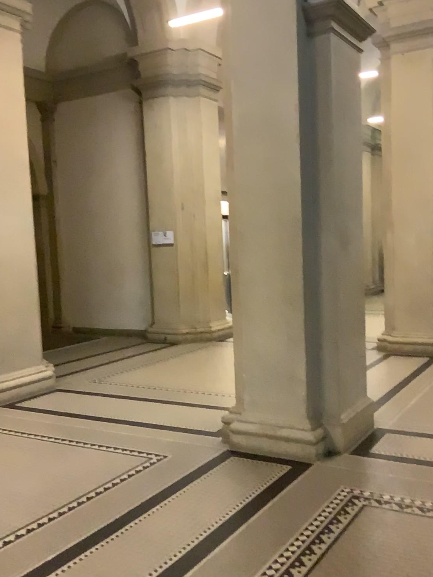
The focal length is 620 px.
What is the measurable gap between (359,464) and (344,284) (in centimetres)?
126

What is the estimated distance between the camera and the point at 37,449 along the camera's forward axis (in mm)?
4711

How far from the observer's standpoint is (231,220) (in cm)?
461

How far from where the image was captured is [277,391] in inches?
178

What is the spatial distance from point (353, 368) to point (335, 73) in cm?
217

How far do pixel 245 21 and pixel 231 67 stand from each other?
33 centimetres

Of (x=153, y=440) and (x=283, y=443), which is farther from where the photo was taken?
(x=153, y=440)

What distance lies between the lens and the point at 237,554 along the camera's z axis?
307 centimetres

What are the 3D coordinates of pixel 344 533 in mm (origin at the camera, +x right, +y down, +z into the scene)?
(671, 1286, 3204)

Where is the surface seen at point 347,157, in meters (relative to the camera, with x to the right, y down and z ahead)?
(0.96, -0.96, 4.48)

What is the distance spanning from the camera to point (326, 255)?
4391 mm

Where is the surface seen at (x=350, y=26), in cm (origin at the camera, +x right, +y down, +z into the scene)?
(96, -188, 438)

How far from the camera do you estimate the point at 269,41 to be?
14.2 ft

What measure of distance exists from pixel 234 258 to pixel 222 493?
1708mm

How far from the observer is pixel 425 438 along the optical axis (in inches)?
182

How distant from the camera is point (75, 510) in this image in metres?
3.67

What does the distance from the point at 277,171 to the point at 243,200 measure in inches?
13.5

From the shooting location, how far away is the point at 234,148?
4540 mm

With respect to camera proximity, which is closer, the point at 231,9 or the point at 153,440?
the point at 231,9

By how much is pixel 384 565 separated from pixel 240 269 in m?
2.33
